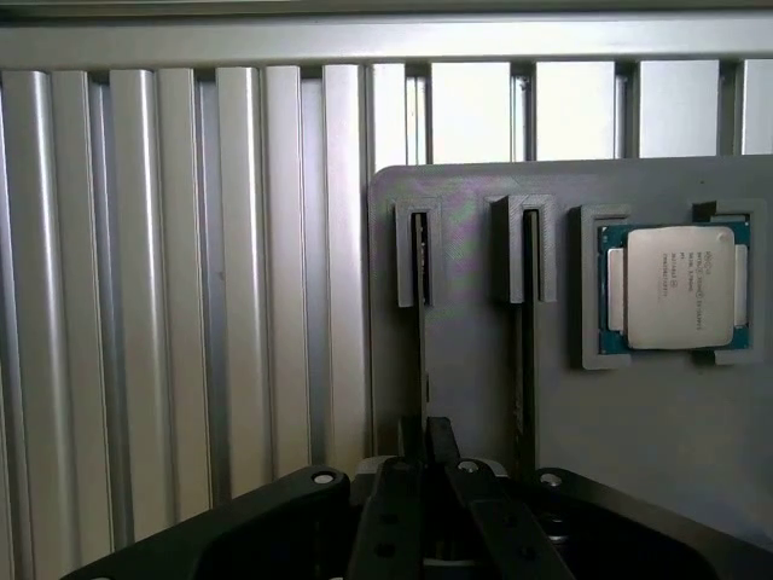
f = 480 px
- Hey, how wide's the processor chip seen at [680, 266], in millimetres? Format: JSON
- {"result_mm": 38}
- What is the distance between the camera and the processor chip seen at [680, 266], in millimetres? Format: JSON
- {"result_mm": 162}
